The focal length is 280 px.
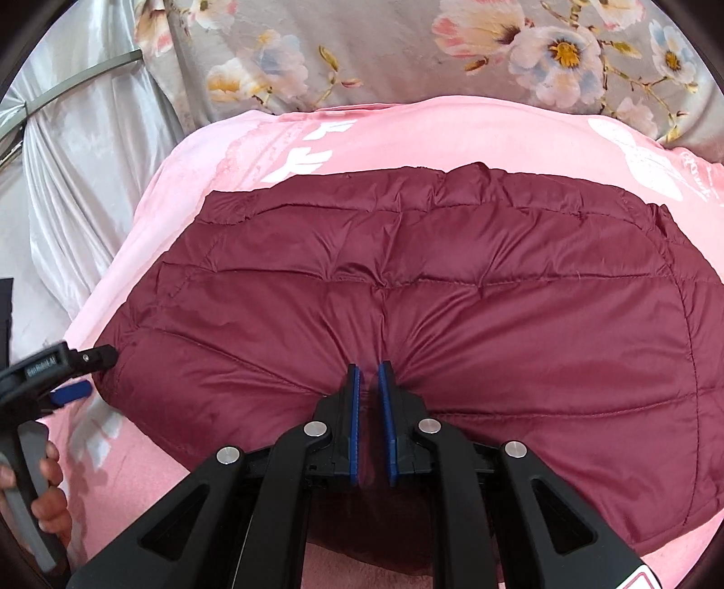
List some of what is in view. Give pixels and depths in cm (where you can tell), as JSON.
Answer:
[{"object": "maroon quilted puffer jacket", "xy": [453, 295], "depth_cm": 13.1}, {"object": "pink blanket", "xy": [190, 181], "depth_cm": 41.9}, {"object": "grey floral sheet", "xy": [407, 55]}]

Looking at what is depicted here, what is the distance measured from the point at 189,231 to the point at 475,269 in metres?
0.256

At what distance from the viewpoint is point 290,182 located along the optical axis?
0.232 meters

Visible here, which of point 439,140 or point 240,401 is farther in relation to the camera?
point 439,140

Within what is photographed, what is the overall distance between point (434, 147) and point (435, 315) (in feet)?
1.003

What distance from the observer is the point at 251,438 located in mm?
104

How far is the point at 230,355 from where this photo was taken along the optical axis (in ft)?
0.438

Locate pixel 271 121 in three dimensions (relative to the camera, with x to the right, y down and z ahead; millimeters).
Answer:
(-211, -416, 518)

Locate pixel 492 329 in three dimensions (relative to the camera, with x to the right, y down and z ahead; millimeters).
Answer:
(58, 11, 116)

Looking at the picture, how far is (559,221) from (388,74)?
0.483 metres

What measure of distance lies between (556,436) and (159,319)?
0.777 ft

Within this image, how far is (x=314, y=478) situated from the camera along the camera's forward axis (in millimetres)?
63

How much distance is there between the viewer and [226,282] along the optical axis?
0.560 ft

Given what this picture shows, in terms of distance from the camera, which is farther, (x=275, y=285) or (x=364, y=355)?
(x=275, y=285)

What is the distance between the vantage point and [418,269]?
0.148 metres

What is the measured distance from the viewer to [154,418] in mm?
116

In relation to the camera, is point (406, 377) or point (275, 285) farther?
point (275, 285)

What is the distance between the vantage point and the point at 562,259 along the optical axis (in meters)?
0.128
